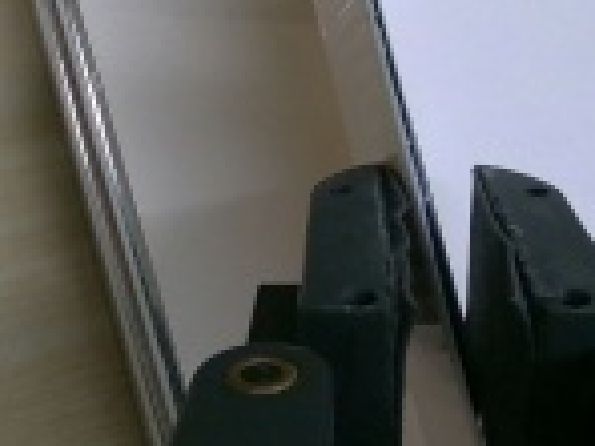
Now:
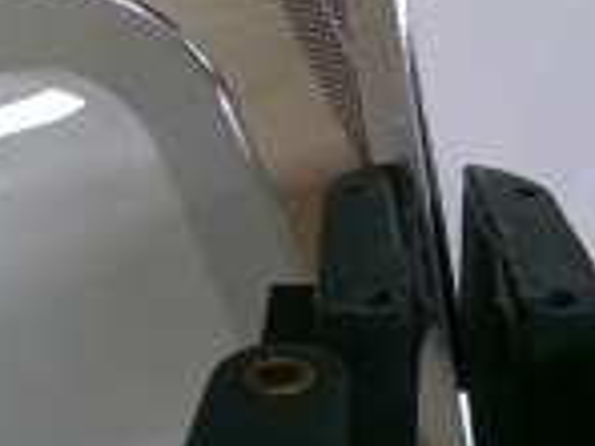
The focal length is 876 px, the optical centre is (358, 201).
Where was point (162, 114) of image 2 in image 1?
out of view
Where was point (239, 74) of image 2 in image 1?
out of view
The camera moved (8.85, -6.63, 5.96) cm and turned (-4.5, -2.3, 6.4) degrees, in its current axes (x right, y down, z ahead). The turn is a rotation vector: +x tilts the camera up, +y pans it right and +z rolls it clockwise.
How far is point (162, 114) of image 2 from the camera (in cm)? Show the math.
In image 1: out of view, so can't triangulate
Depth ≈ 16.1 cm
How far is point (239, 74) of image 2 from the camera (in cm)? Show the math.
In image 1: out of view, so can't triangulate
Depth ≈ 19.5 cm
